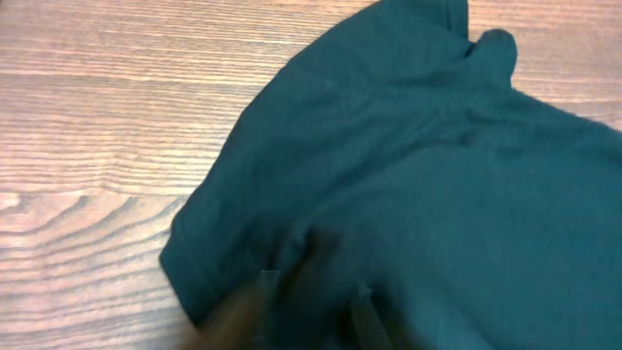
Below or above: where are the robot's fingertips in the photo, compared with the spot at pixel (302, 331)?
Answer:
above
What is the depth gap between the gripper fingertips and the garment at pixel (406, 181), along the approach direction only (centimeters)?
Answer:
13.9 centimetres
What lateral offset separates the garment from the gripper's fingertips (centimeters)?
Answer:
7.1 centimetres right
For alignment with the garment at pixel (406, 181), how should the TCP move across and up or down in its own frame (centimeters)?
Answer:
7.1 centimetres right, 3.5 centimetres down
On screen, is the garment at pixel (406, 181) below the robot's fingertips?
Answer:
no
